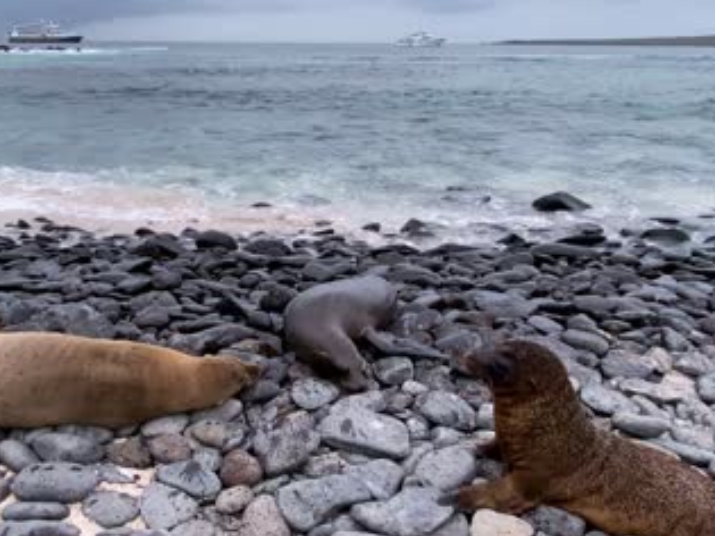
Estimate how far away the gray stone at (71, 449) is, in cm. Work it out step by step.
Endpoints: (29, 444), (103, 450)
True span: about 35.3 cm
Apparent span = sqrt((103 - 29)^2 + (450 - 444)^2) = 74 px
Focal length: about 830 px
Distance = focal length * true span / apparent span = 830 * 35.3 / 74 = 395.9 cm
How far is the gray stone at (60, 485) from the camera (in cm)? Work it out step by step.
Endpoints: (12, 480), (98, 485)
True span: about 38.2 cm
Apparent span = sqrt((98 - 12)^2 + (485 - 480)^2) = 86 px
Distance = focal length * true span / apparent span = 830 * 38.2 / 86 = 368.7 cm
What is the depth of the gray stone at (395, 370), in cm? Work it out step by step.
Endpoints: (372, 368), (414, 368)
True span: about 24.5 cm
Apparent span = 414 - 372 = 42 px
Distance = focal length * true span / apparent span = 830 * 24.5 / 42 = 484.2 cm
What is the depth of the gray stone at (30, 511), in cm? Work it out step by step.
Endpoints: (0, 511), (69, 511)
True span: about 28.8 cm
Apparent span = 69 - 0 = 69 px
Distance = focal length * true span / apparent span = 830 * 28.8 / 69 = 346.4 cm
